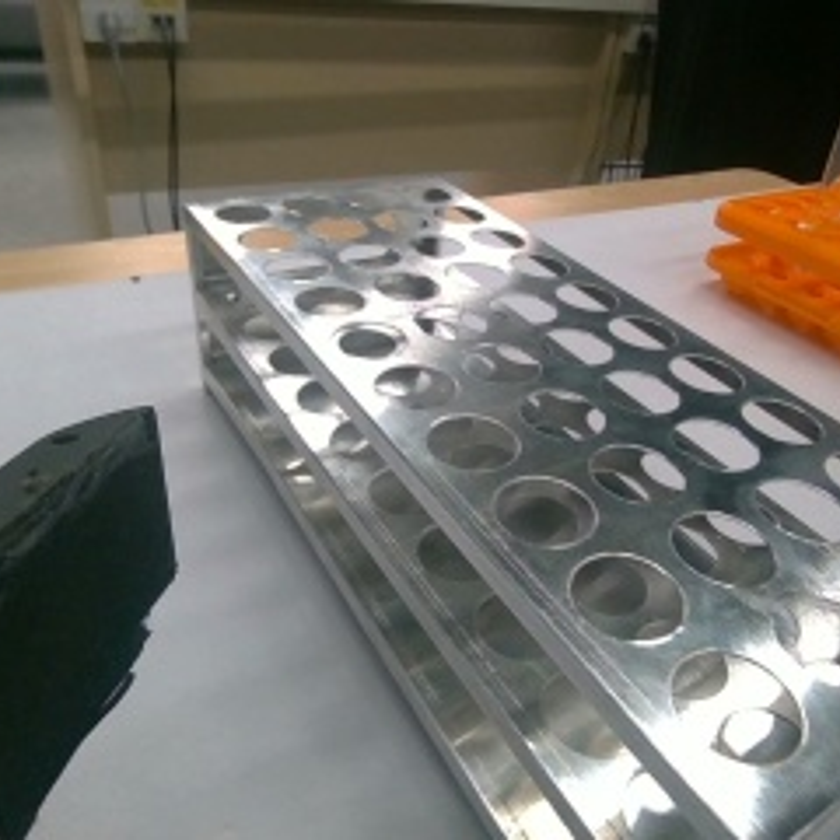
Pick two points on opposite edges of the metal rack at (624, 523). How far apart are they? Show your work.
Real span ≈ 11.5 cm
Edges: (370, 625), (758, 375)
Span in pixels = sqrt((758 - 370)^2 + (625 - 375)^2) = 462 px
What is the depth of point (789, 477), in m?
0.156
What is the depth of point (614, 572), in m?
0.128
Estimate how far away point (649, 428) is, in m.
0.165
